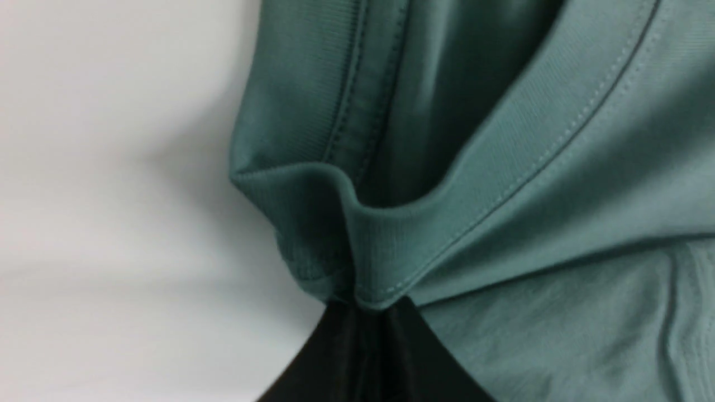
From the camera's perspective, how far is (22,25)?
9.8 cm

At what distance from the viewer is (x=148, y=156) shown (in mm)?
106

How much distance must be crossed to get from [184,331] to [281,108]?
56 mm

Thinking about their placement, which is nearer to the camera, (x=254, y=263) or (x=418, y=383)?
(x=418, y=383)

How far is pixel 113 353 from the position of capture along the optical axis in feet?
0.381

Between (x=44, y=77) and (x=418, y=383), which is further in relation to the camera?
(x=44, y=77)

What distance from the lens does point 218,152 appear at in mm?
107

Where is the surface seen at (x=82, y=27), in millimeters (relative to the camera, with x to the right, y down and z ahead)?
(-54, -35, 99)

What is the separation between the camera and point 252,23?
10.2 centimetres

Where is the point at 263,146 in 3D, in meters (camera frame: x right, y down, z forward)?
(-0.021, -0.013, 0.110)

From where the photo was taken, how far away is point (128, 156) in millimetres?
105

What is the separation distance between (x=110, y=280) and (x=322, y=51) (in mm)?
68

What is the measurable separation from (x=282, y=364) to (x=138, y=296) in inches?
1.43

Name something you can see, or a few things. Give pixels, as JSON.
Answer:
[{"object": "ribbed collar", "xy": [391, 245]}]

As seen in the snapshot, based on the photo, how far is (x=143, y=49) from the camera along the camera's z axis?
100 mm

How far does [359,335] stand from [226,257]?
3.5cm

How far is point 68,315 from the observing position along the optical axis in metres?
0.113
